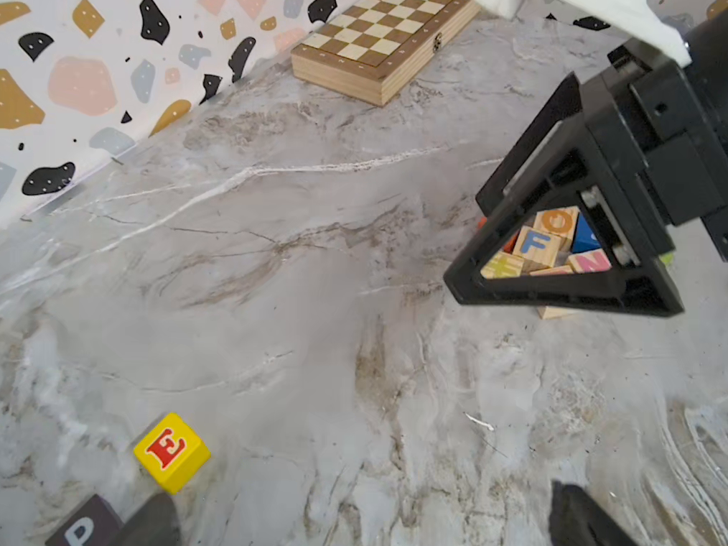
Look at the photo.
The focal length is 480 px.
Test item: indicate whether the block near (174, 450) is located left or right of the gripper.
left
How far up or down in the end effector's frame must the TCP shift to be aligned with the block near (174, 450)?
13.3cm down
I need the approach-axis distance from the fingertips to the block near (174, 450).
13.0cm
